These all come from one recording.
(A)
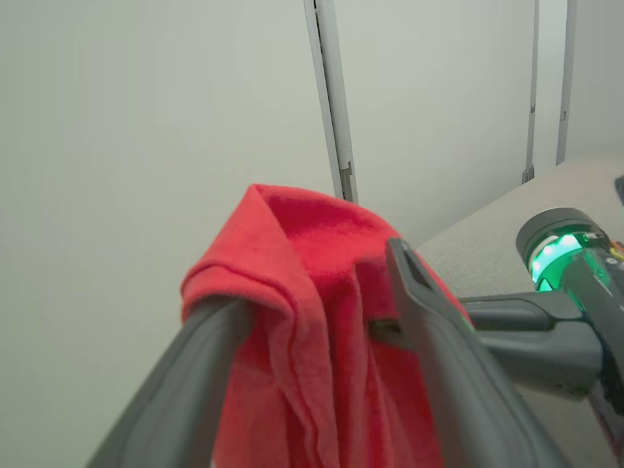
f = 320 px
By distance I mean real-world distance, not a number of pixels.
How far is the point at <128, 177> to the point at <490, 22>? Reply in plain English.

I'd say 1190 millimetres.

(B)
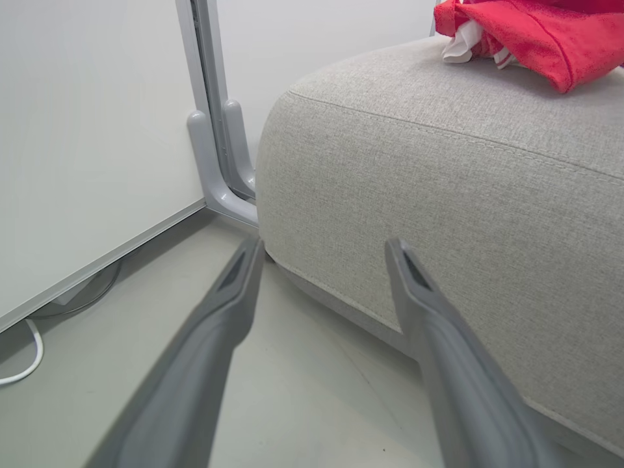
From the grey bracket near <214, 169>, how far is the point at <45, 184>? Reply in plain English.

Estimated: 266 millimetres.

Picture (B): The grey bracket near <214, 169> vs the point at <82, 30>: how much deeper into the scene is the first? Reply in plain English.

247 millimetres more distance.

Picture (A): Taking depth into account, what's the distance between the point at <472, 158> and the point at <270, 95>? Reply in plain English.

They're about 840 millimetres apart.

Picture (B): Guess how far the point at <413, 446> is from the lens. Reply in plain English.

I'd say 372 millimetres.

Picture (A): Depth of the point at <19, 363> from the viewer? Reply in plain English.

Roughly 512 millimetres from the viewpoint.

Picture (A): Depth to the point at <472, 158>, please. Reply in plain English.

Maybe 1129 millimetres.

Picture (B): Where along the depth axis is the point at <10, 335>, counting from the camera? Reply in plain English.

Approximately 490 millimetres.

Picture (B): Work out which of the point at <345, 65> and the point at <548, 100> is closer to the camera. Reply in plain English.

The point at <548, 100> is nearer the lens.

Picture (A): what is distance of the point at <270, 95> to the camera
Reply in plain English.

It's about 638 millimetres away.

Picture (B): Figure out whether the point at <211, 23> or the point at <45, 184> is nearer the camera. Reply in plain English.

Should be the point at <45, 184>.

